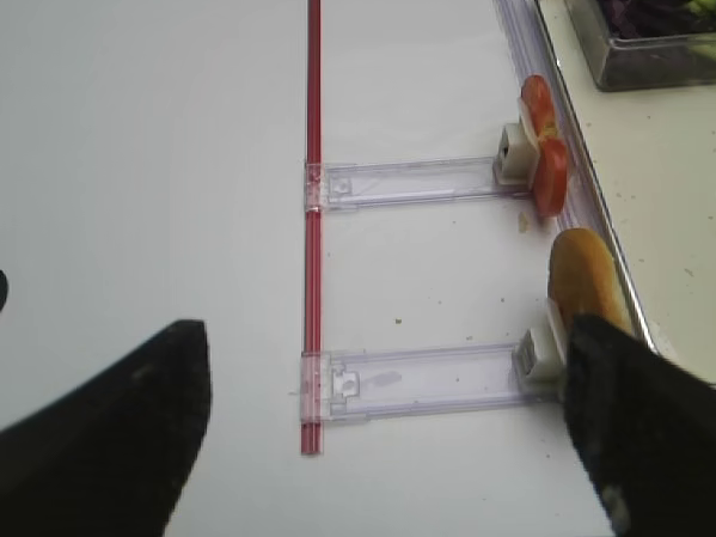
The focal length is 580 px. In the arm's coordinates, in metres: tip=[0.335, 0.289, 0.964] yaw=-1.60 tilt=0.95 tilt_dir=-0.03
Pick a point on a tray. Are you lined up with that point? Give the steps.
Tray: at (669, 202)
Going straight down, the gripper lands at: (383, 501)
Error right in the image ≈ 0.179 m
Error up in the image ≈ 0.167 m
Image right, in the arm's axes = (cos(yaw), sin(yaw)) = (cos(-1.60), sin(-1.60)) = (-0.029, -1.000)
Image up, in the arm's axes = (-sin(yaw), cos(yaw)) = (1.000, -0.029)
Move = error right × image right + error up × image up = 0.179 × (-0.029, -1.000) + 0.167 × (1.000, -0.029) = (0.162, -0.184) m
New position = tip + move = (0.335, 0.289) + (0.162, -0.184) = (0.497, 0.105) m
Distance to move = √(0.162² + (-0.184)²) = 0.245 m
Lined up (within 0.02 m)? 0.245 ≥ 0.02, so no
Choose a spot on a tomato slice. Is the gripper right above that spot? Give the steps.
Tomato slice: at (544, 160)
Going straight down, the gripper lands at: (383, 501)
Error right in the image ≈ 0.092 m
Error up in the image ≈ 0.167 m
Image right, in the arm's axes = (cos(yaw), sin(yaw)) = (cos(-1.60), sin(-1.60)) = (-0.029, -1.000)
Image up, in the arm's axes = (-sin(yaw), cos(yaw)) = (1.000, -0.029)
Move = error right × image right + error up × image up = 0.092 × (-0.029, -1.000) + 0.167 × (1.000, -0.029) = (0.164, -0.097) m
New position = tip + move = (0.335, 0.289) + (0.164, -0.097) = (0.499, 0.192) m
Distance to move = √(0.164² + (-0.097)²) = 0.191 m
Lined up (within 0.02 m)? 0.191 ≥ 0.02, so no
